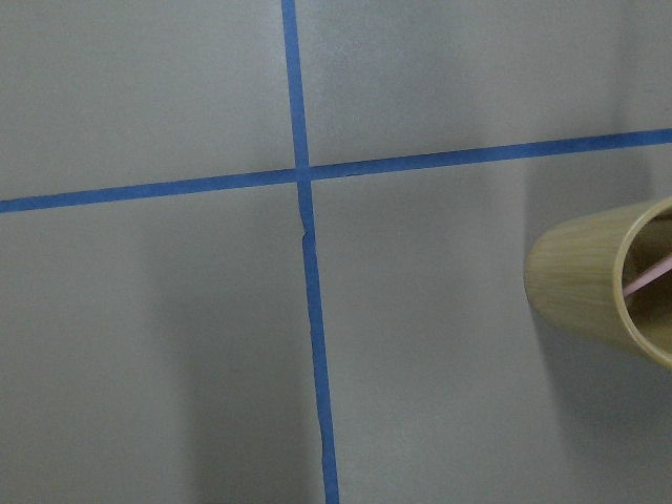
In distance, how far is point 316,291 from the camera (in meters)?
0.354

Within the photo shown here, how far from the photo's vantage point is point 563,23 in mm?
346

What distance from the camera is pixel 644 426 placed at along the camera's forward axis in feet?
1.119

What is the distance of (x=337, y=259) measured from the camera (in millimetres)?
353

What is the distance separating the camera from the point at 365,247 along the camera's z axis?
0.352 m

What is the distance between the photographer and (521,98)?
347 millimetres

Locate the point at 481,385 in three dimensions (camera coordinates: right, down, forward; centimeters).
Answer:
(10.3, 9.7, 34.7)

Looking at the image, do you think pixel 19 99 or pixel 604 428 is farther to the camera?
pixel 19 99

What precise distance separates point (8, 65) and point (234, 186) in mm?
198

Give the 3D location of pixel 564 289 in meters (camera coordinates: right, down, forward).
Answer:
(0.128, 0.022, 0.274)

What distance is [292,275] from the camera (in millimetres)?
355

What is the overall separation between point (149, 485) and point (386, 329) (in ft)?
0.693

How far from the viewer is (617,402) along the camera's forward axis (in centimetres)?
34.2

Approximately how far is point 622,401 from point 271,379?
0.820 ft

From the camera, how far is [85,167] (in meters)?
0.363

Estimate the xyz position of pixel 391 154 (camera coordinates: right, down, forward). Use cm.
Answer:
(3.9, -6.9, 35.2)

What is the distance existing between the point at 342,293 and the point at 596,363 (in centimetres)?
18.6

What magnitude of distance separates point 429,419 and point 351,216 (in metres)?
0.157

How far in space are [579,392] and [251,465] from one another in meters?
0.241
